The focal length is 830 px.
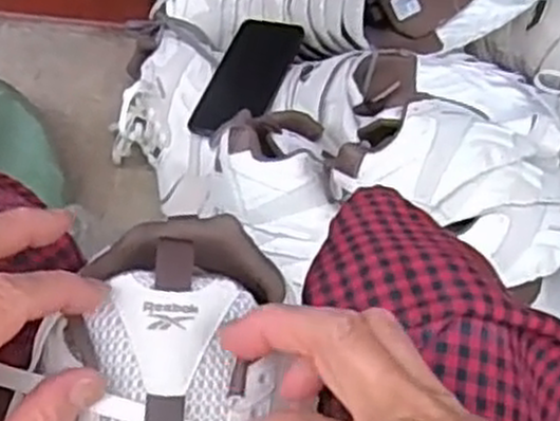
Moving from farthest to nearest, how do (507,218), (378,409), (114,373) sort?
(507,218) > (114,373) > (378,409)

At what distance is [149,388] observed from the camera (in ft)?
1.09

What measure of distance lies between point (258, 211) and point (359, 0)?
270mm

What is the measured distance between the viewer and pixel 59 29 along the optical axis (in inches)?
41.54

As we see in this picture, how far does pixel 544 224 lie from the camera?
0.67 m

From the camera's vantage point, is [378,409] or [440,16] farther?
[440,16]

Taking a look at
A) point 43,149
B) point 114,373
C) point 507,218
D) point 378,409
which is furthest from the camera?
point 43,149

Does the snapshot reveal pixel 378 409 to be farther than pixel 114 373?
No

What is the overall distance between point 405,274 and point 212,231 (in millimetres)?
92

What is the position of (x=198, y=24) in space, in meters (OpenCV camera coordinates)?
(-0.092, -0.208, 0.917)

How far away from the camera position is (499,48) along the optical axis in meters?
0.94

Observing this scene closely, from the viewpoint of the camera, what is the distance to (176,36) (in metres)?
0.91

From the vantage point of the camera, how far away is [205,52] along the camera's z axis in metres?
0.89

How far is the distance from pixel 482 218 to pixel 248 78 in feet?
1.02

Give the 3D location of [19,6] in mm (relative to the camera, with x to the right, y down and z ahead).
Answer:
(-359, -280, 1119)

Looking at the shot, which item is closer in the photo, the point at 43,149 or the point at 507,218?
the point at 507,218

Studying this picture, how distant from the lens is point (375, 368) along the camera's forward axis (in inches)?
10.82

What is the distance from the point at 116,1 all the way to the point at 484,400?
0.92m

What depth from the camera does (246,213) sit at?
0.71 meters

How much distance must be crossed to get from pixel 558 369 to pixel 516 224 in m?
0.25

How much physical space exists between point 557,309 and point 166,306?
53.5cm

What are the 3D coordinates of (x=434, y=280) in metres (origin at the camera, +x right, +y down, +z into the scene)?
(0.071, 0.032, 0.384)

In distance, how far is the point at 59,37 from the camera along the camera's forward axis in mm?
1048
